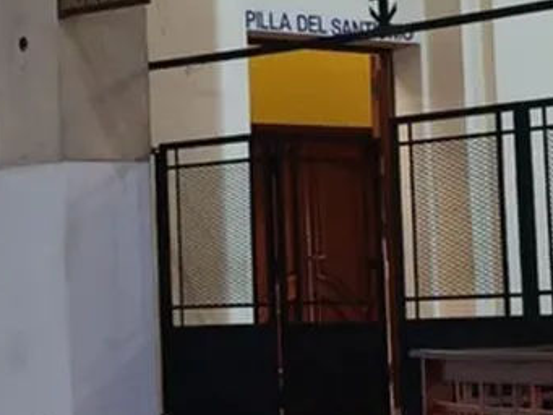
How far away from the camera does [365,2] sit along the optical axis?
14.1 metres

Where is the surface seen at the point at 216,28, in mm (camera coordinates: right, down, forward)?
(-392, -1170, 12840)

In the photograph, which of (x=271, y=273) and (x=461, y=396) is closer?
(x=461, y=396)

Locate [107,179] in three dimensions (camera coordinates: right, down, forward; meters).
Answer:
(-0.95, -0.16, 11.08)

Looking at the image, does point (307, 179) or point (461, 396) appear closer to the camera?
point (461, 396)

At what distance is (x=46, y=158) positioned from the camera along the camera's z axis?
10923mm

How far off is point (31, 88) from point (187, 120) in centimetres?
181

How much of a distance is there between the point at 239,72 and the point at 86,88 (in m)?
2.01

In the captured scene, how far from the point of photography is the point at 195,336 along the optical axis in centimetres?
1130

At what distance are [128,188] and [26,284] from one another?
806mm

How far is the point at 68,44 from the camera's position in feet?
36.1

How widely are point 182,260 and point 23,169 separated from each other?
3.71 ft

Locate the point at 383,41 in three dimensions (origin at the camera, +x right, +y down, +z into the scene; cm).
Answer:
(76, -119, 1410)

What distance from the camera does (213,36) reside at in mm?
12832

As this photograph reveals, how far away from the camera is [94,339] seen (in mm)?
10945

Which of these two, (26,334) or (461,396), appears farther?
(26,334)

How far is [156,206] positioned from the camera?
11.4m

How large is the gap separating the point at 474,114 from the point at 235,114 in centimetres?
299

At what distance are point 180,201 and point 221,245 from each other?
35 cm

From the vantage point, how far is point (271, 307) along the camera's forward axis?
11047 millimetres

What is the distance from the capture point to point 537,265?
33.3ft
